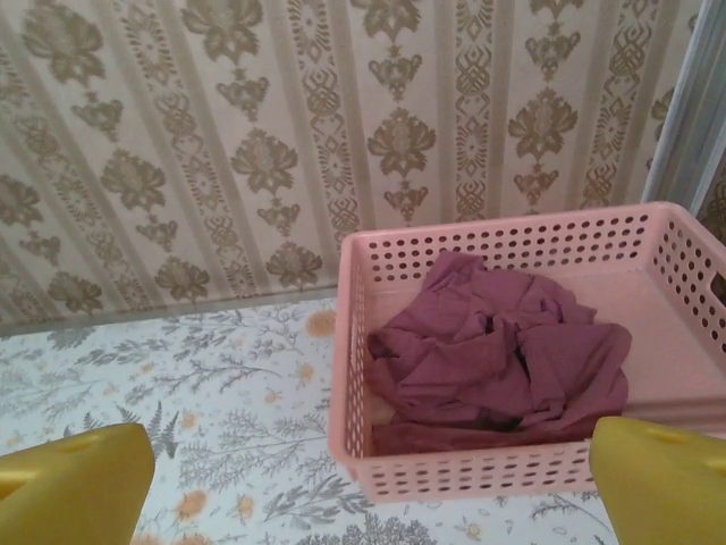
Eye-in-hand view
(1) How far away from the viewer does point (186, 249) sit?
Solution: About 51.7 cm.
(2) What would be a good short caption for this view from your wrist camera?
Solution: Crumpled cloth in a basket
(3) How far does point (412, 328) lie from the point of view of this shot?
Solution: About 42.7 cm.
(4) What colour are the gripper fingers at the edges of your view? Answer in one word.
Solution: Yellow
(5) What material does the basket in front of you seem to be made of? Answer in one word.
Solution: Plastic
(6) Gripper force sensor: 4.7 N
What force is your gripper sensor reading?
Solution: My gripper force sensor reads 4.7 N.
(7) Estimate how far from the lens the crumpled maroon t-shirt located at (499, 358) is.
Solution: About 34.8 cm.
